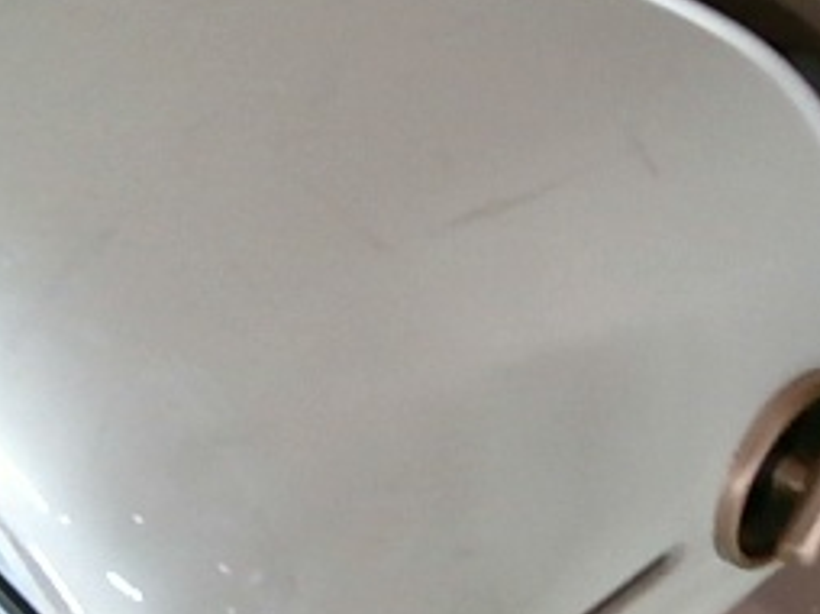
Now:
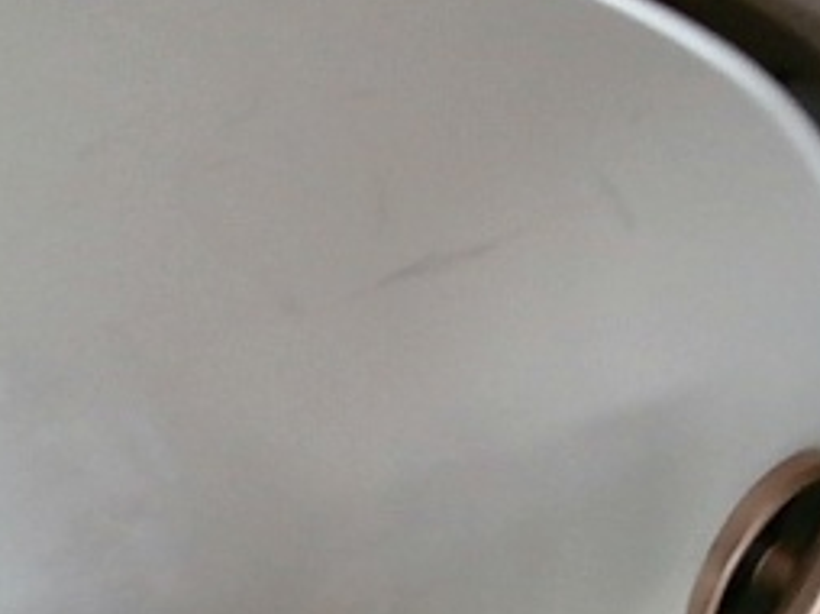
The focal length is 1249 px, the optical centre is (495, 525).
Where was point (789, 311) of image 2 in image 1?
[794, 248]
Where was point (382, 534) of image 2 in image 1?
[459, 434]
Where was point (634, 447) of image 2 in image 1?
[666, 364]
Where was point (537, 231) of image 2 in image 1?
[576, 182]
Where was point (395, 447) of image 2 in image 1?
[467, 361]
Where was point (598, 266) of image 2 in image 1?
[630, 210]
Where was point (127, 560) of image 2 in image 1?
[254, 454]
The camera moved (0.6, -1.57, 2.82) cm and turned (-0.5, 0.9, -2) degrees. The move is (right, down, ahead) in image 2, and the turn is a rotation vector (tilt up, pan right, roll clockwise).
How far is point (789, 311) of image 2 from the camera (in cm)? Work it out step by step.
Same point in image 1: (794, 248)
Lens distortion: small
With the camera's turn undone = (794, 248) rotated by (0.5, -0.9, 2) degrees = (784, 248)
Parallax in y = 248 - 311 = -63 px
Pixels from centre = 248 - 525 = -277 px
Depth = (focal length * move down - pixels from centre * move ahead) / parallax = (1249 * (-1.57) - (-277) * 2.82) / (-63) = (-1960.93 - (-781.14)) / (-63) = -1179.79 / (-63) = 18.7 cm
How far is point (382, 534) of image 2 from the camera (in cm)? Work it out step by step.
Same point in image 1: (459, 434)
Lens distortion: small
With the camera's turn undone = (459, 434) rotated by (0.5, -0.9, 2) degrees = (443, 421)
Parallax in y = 421 - 534 = -113 px
Pixels from centre = 421 - 525 = -104 px
Depth = (focal length * move down - pixels from centre * move ahead) / parallax = (1249 * (-1.57) - (-104) * 2.82) / (-113) = (-1960.93 - (-293.28)) / (-113) = -1667.65 / (-113) = 14.8 cm
